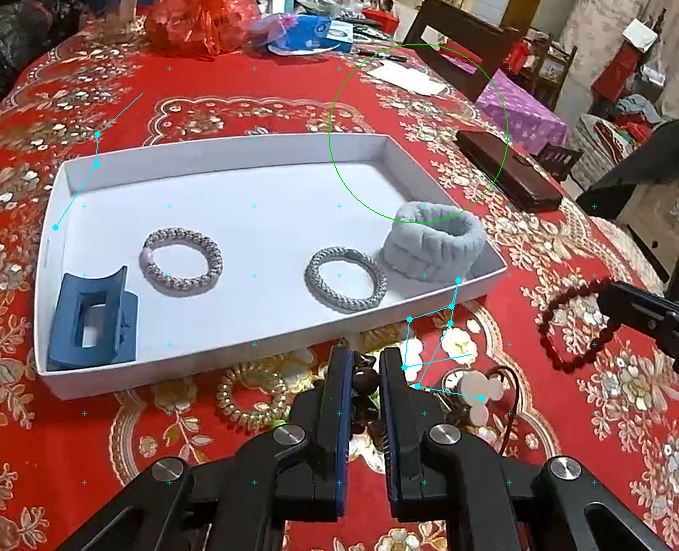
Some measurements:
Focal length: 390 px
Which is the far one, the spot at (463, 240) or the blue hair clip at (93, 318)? the spot at (463, 240)
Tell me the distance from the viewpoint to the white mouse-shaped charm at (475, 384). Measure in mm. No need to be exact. approximately 229 mm
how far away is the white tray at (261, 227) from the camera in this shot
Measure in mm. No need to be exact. approximately 313 mm
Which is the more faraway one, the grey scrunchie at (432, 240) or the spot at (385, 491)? the grey scrunchie at (432, 240)
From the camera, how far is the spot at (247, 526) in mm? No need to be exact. approximately 54 mm
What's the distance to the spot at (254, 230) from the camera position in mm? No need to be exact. approximately 310 mm
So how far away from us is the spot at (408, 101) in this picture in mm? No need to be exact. approximately 607 mm
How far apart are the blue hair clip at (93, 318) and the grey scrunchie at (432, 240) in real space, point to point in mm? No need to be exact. approximately 246 mm
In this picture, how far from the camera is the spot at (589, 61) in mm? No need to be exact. approximately 2619 mm
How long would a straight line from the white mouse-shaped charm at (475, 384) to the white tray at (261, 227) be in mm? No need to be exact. approximately 201 mm
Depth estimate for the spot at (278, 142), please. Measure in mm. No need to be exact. approximately 364 mm
